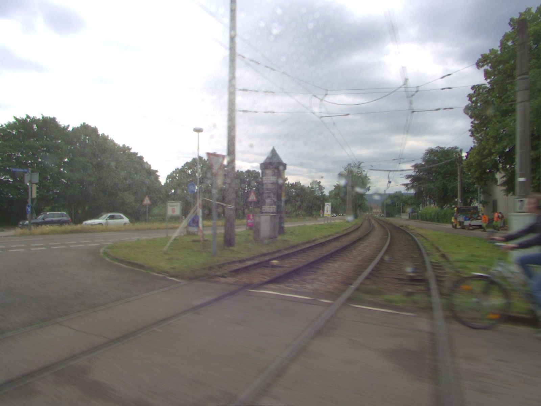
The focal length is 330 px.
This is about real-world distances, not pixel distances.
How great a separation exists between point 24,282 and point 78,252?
479 centimetres

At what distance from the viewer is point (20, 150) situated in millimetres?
38582

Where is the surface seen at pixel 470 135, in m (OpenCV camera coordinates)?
(23.54, -7.62, 40.52)

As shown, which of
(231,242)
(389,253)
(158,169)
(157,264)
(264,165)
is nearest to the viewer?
(157,264)

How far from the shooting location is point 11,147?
38.8 m

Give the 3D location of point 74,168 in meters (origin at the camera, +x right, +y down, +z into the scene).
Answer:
(-25.99, -4.33, 42.82)

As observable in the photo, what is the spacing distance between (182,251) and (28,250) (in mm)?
5648

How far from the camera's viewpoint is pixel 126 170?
190 feet

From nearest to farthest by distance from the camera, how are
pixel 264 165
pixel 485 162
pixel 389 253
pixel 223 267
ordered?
pixel 223 267 → pixel 389 253 → pixel 264 165 → pixel 485 162

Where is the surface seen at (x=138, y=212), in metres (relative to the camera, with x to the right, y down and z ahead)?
(-23.04, 1.55, 56.68)

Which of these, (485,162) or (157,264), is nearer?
(157,264)

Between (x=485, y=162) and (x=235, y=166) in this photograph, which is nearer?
(x=235, y=166)

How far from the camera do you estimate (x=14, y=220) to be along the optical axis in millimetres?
41419

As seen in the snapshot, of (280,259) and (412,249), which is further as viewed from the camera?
(412,249)

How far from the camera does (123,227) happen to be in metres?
25.9

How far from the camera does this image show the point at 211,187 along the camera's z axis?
223 ft

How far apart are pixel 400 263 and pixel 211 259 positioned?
6.55m

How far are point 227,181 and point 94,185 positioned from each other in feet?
129

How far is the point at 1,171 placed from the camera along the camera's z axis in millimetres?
36688

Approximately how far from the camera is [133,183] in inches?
2150

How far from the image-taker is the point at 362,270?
988cm

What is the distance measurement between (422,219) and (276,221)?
6664 centimetres

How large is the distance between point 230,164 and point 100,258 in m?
5.96
